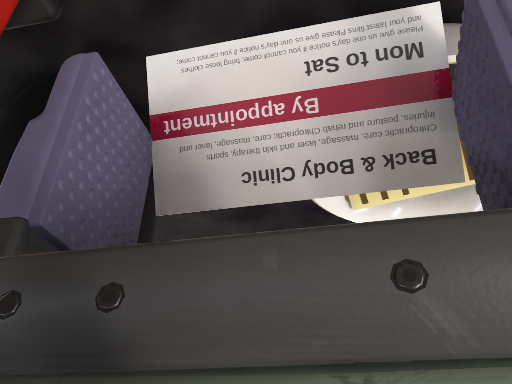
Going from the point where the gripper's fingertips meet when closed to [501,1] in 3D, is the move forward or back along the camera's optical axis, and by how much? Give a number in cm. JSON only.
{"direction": "back", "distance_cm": 3.2}

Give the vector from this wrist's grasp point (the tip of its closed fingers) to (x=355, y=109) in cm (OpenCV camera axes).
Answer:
(2.1, 0.8, 0.6)

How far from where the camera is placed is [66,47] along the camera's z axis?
0.750 feet

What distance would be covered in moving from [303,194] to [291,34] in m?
0.048

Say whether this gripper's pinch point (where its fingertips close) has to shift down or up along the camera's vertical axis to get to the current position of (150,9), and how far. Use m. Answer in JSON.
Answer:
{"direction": "up", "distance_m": 0.050}

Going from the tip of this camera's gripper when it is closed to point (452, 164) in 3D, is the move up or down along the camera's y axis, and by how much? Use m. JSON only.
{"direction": "down", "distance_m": 0.024}

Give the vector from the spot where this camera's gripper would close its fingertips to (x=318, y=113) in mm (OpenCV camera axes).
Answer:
(11, 9, 9)

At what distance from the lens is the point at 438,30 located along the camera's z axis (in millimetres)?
131

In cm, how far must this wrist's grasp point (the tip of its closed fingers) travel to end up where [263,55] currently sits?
1.8

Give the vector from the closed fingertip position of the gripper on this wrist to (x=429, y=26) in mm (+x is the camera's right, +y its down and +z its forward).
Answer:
(41, -15, 4)

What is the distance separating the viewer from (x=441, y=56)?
13.0 centimetres

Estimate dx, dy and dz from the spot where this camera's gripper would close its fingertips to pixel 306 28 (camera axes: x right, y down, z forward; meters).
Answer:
(0.008, -0.017, 0.012)

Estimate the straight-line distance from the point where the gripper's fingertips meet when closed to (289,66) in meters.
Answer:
0.014

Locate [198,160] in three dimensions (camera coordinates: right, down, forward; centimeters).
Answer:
(-1.7, -1.0, 14.3)

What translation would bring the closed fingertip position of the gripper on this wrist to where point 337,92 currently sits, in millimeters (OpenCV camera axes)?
(16, 3, 8)

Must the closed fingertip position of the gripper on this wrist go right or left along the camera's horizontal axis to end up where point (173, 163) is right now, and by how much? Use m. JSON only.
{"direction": "left", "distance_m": 0.032}

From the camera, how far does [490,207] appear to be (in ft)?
0.341

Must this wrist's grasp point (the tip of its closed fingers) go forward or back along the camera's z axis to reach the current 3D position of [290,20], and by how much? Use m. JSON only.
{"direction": "forward", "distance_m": 0.085}

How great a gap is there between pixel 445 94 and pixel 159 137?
0.084 m

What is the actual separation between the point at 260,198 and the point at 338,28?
5.4 centimetres
